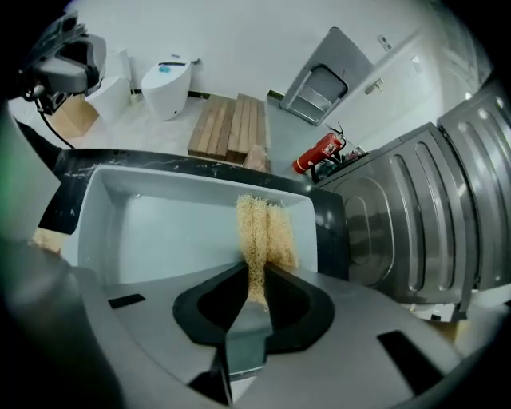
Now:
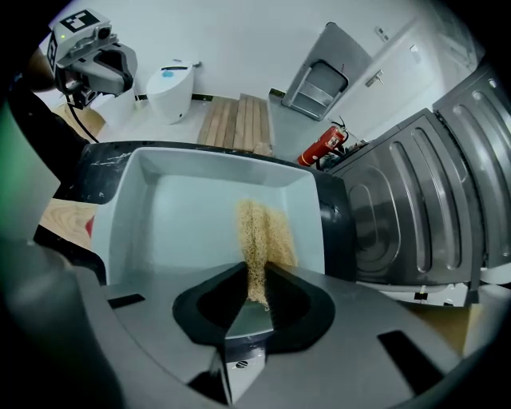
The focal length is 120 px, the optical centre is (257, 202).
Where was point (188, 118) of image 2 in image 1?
[182, 115]
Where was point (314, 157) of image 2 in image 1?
[310, 163]
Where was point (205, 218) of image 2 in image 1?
[180, 250]
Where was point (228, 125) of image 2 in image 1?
[224, 124]
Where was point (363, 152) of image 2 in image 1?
[362, 162]
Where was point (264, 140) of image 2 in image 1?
[260, 142]
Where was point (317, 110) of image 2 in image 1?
[315, 115]
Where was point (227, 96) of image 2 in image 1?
[224, 95]
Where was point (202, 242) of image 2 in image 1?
[177, 277]
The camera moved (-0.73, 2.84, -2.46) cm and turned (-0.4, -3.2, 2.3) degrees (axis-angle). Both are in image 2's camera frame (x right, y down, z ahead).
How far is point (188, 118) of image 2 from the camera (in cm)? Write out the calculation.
Match in image 1: (182, 115)
Lens distortion: too large to triangulate
Depth by eye ≈ 110.6 cm
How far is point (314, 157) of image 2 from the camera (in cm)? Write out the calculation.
Match in image 1: (310, 163)
Lens distortion: too large to triangulate
Depth by eye ≈ 87.8 cm
